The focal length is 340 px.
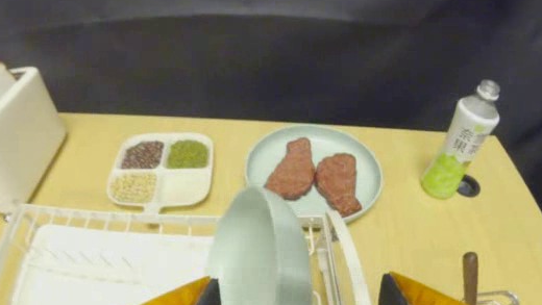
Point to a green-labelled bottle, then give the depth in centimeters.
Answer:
[461,143], 39.2 centimeters

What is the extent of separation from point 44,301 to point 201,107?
51.9cm

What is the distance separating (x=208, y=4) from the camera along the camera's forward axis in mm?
529

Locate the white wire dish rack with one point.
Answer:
[73,268]

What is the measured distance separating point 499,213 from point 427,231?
146 mm

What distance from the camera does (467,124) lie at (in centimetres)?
37.0

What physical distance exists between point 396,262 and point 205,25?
53.7cm

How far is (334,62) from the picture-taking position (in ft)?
1.981

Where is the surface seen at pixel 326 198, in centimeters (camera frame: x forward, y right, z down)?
(45.9, 7.7, 7.3)

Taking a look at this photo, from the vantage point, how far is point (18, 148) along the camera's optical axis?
0.390 metres

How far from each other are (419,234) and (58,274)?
19.36 inches

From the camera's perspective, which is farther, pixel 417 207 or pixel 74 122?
pixel 74 122

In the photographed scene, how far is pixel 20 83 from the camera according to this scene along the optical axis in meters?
0.390

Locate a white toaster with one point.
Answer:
[0,137]

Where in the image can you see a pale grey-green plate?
(261, 294)

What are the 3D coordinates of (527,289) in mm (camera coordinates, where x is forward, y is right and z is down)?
(326, 354, 226)

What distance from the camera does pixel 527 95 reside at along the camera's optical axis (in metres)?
0.609

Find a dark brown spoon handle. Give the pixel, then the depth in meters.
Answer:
(470, 278), 0.236 meters

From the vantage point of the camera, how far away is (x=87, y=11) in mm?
516

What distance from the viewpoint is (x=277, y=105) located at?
0.677 metres

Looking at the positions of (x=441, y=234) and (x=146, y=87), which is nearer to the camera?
(x=441, y=234)

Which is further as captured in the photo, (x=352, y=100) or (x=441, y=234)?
(x=352, y=100)
